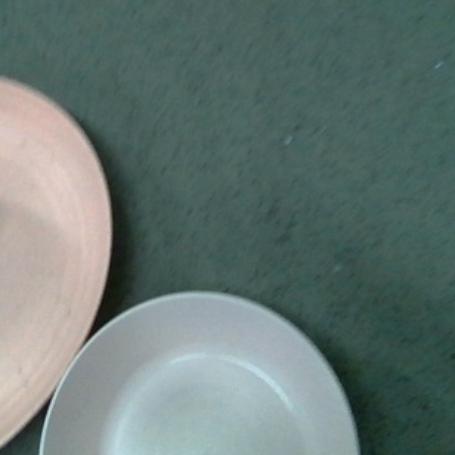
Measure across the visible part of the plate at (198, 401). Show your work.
Actual size ~ 12.5 cm
Edge pixels: (52, 398), (346, 398)
Apparent size = 346 - 52 = 294 px
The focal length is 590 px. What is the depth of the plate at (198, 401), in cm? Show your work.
Depth = focal length * actual size / apparent size = 590 * 12.5 / 294 = 25.1 cm
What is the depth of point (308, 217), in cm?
32.2
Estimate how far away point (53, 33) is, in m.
0.443
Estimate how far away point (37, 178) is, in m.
0.352
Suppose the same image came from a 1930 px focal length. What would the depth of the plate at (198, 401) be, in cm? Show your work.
Depth = focal length * actual size / apparent size = 1930 * 12.5 / 294 = 82.1 cm
